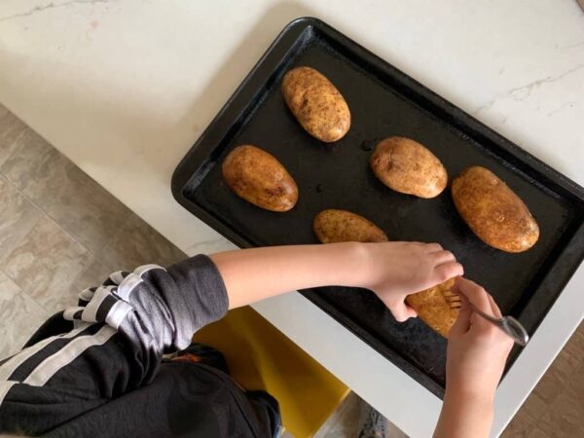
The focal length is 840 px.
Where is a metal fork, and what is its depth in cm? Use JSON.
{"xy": [497, 322], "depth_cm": 91.4}
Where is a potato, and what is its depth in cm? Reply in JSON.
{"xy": [493, 210], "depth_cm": 110.1}
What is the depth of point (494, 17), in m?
1.215
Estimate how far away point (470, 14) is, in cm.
121.9
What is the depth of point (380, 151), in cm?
114.5
